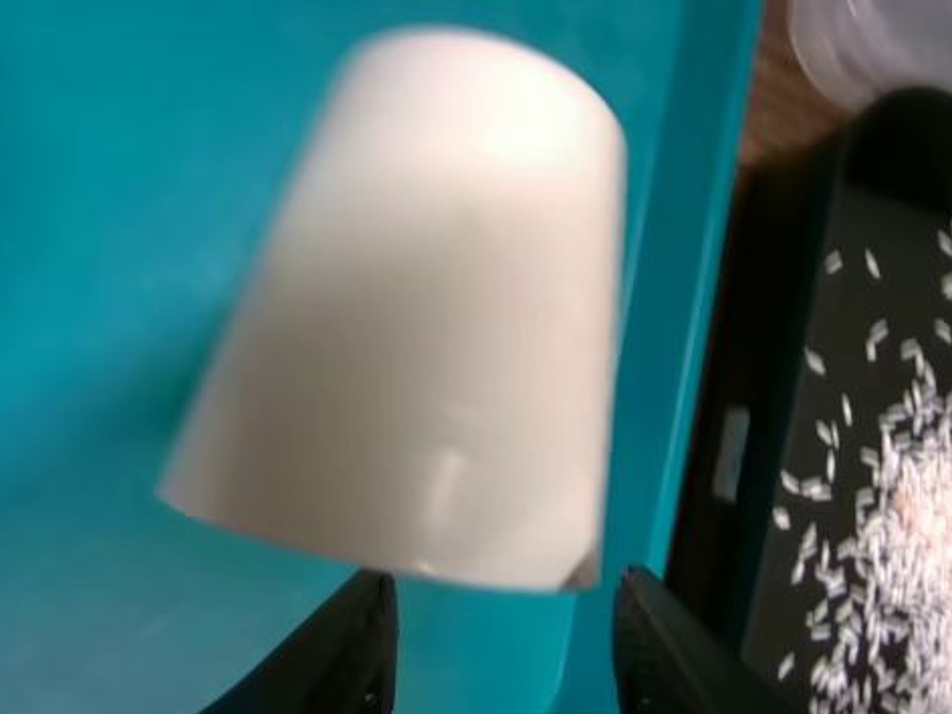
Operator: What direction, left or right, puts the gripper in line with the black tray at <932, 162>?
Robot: right
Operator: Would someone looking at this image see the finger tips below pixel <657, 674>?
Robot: no
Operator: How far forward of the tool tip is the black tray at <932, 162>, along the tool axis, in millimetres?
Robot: 112 mm
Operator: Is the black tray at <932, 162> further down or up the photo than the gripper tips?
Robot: up
